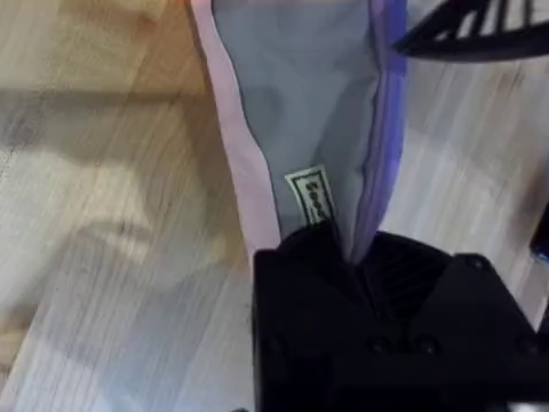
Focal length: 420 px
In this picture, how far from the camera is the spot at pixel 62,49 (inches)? Roughly 8.2 inches.
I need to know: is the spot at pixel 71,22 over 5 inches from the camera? Yes.
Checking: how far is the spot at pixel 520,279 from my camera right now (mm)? Roughly 342 millimeters.
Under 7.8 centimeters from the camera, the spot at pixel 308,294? No.
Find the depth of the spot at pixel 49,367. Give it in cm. Roughly 21.4 centimeters.
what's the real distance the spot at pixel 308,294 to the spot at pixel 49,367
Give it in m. Roughly 0.160 meters.
